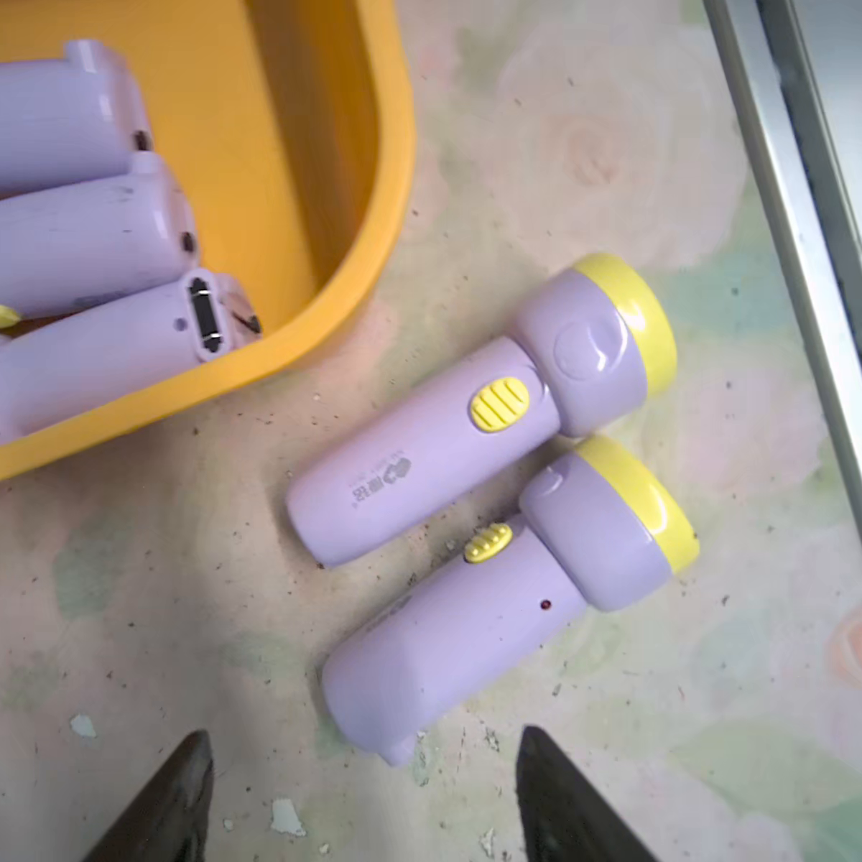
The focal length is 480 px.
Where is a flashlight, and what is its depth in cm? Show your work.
Location: (597, 540)
Opposite edges: (331, 713), (661, 487)
Span in pixels = √((661 − 331)² + (713 − 487)²) = 400 px
True span ≈ 11.9 cm
Distance = focal length × true span ÷ span in pixels = 480 × 11.9 ÷ 400 = 14.3 cm
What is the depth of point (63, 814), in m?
0.207
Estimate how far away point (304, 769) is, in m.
0.192
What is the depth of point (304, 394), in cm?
18.4
